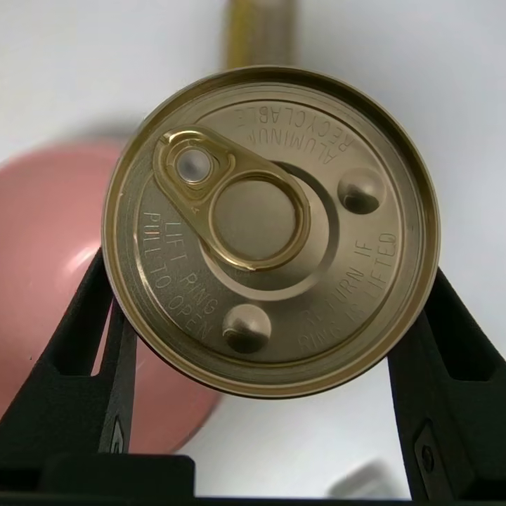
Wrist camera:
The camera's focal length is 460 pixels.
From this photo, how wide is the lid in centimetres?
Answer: 6.9
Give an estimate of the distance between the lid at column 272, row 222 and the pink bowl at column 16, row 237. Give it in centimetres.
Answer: 18.5
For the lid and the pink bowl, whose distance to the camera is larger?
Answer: pink bowl
